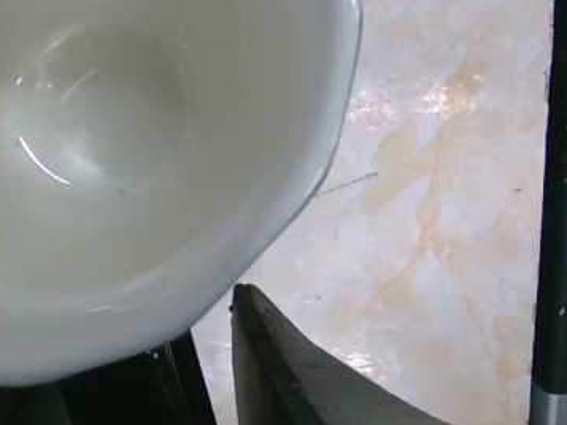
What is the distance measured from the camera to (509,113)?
214 mm

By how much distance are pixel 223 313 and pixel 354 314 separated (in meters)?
0.040

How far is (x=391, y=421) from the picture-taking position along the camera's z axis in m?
0.081

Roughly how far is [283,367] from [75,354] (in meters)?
0.035

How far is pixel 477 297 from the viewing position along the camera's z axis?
22.2 cm

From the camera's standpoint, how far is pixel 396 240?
0.214 metres

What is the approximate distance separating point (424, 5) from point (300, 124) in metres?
0.134

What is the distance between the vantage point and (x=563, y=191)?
22.0 centimetres

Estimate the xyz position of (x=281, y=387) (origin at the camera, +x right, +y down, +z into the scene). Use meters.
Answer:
(-0.001, 0.023, 0.093)

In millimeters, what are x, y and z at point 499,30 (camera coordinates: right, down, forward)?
(60, -52, 210)

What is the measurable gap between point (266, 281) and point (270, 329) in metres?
0.092

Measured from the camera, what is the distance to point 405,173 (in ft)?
0.693

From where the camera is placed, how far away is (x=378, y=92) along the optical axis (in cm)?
20.6

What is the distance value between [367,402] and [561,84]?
157 millimetres

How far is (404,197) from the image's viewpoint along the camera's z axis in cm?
21.2

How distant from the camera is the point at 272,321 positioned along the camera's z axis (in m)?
0.122

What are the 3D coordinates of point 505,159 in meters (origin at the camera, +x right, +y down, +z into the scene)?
(0.064, -0.016, 0.216)

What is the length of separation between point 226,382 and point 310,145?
0.465 feet
